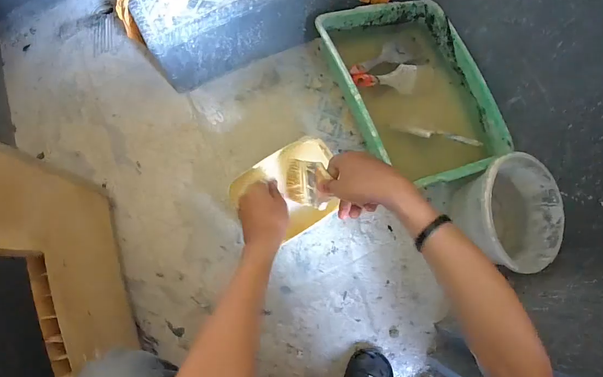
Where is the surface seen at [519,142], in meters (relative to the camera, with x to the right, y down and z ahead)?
(0.448, -0.108, 0.579)

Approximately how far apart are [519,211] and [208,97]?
714mm

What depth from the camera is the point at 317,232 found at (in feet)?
2.13

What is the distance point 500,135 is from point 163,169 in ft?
2.31

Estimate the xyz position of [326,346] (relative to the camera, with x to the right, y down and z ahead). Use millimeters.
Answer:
(56, 303, 601)

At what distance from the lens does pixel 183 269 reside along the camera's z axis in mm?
613

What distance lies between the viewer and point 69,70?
670 mm

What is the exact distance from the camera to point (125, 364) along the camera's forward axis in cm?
24.4

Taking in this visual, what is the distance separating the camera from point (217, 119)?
26.79 inches

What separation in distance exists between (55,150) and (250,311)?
0.64 m

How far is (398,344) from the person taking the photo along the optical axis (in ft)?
2.03

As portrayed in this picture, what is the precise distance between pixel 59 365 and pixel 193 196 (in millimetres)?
410

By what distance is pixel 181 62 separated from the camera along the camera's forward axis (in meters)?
0.58

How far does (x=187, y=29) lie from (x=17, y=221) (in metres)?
0.41

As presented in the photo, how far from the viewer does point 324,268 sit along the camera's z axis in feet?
2.10

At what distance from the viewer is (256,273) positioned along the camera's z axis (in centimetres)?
38.6

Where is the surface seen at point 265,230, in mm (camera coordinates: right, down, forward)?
(-47, 55, 442)
